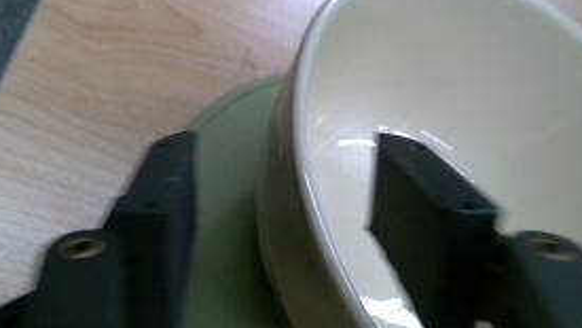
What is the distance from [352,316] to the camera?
73 mm

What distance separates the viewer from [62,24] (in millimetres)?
145

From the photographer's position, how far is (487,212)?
7.1cm

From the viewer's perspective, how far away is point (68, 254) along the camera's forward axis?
0.063 metres

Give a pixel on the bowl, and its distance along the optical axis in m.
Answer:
(485, 121), 0.175 m

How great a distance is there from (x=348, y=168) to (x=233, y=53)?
0.060m

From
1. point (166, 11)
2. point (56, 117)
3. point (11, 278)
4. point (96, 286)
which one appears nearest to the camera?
point (96, 286)

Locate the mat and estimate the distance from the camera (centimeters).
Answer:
(225, 208), 13.9 centimeters

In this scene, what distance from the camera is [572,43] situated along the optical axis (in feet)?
0.530

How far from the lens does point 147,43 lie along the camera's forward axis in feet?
0.512

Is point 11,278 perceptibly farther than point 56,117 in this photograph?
No

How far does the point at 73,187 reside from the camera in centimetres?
12.6

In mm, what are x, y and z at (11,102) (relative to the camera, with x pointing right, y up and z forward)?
(-83, 18, 127)

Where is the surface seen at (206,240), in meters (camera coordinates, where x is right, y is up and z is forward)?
(-0.025, -0.022, 0.132)

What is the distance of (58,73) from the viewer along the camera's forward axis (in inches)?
5.42

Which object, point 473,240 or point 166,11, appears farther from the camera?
point 166,11

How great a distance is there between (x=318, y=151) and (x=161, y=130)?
52 millimetres

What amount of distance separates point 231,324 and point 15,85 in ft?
0.311

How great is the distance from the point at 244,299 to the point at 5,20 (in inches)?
34.92
